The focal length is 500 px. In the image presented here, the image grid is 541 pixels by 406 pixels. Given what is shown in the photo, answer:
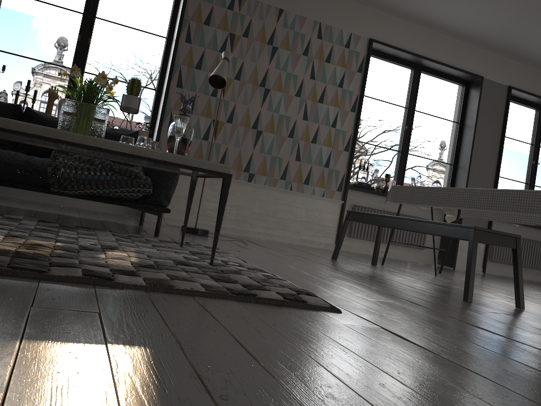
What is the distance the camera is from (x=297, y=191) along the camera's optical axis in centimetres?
581

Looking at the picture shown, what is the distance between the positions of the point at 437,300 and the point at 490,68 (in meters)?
5.05

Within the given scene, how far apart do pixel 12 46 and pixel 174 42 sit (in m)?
32.1

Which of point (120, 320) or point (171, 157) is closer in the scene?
point (120, 320)

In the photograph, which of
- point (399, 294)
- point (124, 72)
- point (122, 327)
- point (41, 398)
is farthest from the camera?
point (124, 72)

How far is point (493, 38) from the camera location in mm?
6310

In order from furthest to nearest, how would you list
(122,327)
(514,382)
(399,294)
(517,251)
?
1. (517,251)
2. (399,294)
3. (514,382)
4. (122,327)

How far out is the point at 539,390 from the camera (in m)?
1.29

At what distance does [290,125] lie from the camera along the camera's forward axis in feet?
18.8

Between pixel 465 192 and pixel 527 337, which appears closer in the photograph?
pixel 527 337

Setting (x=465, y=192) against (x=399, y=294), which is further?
(x=465, y=192)

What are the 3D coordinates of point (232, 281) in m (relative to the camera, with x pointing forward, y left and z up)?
(2.01, 0.15, -0.31)

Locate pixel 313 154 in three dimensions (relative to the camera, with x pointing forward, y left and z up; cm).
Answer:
(586, -50, 57)

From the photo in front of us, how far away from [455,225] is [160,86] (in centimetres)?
347

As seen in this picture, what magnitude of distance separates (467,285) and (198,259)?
5.36ft

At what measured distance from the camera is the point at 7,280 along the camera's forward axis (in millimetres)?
1436

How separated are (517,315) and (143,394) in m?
2.60

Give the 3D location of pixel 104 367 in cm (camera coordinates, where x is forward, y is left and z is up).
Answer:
(91, 29, -29)

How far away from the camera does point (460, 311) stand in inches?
100

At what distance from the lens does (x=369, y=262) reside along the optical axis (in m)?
5.03

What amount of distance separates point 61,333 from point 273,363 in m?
0.45

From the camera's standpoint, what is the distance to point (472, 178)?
22.2ft

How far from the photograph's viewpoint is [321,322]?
165cm
